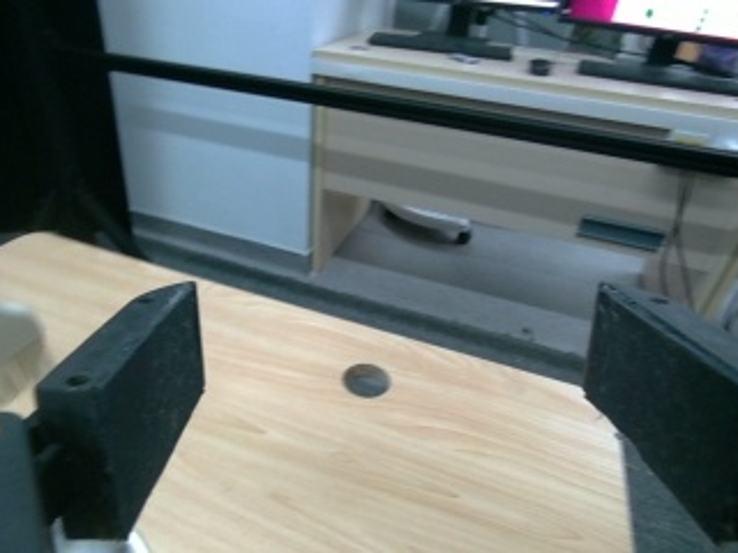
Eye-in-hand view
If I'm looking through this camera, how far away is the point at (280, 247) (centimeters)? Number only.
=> 176.1
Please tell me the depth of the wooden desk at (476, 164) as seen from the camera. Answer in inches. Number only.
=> 56.1
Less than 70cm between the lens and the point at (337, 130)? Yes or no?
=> no
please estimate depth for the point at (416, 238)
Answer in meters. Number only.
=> 2.054
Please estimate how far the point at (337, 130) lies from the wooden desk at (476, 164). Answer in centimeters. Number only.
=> 42.1
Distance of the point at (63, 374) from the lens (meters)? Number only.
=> 0.064
